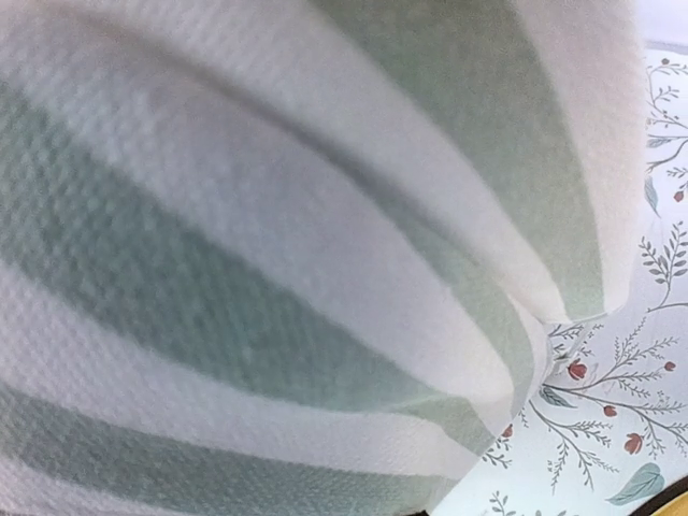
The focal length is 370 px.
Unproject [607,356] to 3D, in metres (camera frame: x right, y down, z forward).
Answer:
(0.145, 0.055, 0.163)

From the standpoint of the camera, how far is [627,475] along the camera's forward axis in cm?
13.0

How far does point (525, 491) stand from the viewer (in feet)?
0.50

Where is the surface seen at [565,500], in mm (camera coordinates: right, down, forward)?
(117, 130, 140)

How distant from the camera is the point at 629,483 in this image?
5.01 inches

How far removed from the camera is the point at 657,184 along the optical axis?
0.596 ft

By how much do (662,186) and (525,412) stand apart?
17.5cm

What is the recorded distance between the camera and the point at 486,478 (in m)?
0.17

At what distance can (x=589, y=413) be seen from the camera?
0.510 feet

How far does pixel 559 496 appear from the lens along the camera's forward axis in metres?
0.14

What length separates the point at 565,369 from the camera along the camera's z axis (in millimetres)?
172

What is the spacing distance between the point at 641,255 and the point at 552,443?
12.3 centimetres

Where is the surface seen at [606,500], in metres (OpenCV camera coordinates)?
(0.138, 0.129, 0.129)

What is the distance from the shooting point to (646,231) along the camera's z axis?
176mm
